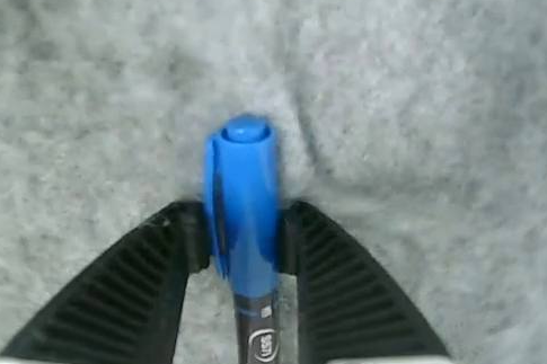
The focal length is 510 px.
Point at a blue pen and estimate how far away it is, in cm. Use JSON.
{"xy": [240, 153], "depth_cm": 11.6}
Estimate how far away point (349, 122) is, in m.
0.120
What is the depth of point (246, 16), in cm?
11.0
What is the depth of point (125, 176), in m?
0.125
